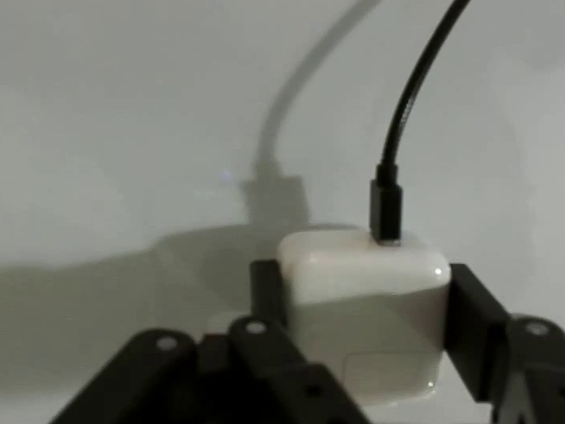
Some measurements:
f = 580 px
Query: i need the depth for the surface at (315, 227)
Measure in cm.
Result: ~18.7 cm
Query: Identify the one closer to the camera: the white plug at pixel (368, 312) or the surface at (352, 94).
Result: the white plug at pixel (368, 312)
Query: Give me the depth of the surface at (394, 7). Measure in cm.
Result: ~18.3 cm
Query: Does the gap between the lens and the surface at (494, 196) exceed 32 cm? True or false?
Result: false
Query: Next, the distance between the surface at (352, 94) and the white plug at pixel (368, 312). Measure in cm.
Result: ~7.0 cm
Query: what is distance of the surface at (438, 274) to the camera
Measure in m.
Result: ~0.154 m
